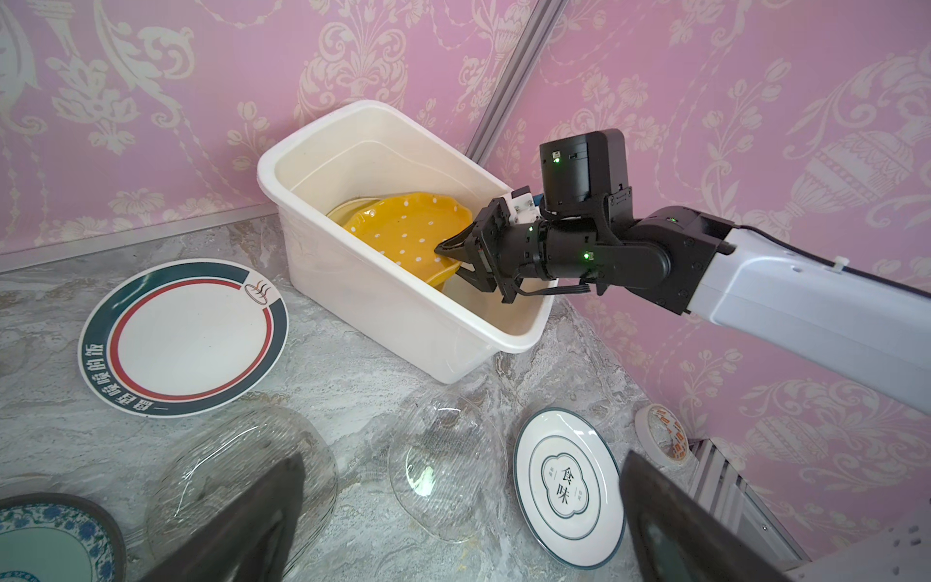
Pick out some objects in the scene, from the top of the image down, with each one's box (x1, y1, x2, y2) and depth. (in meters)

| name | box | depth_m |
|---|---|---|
| white plastic bin | [258, 100, 553, 383] | 0.472 |
| white oval plate | [78, 259, 288, 417] | 0.371 |
| clear glass plate | [388, 392, 505, 542] | 0.413 |
| clear glass plate | [144, 403, 338, 570] | 0.331 |
| tape roll | [634, 404, 688, 467] | 0.541 |
| white oval plate | [514, 408, 626, 569] | 0.460 |

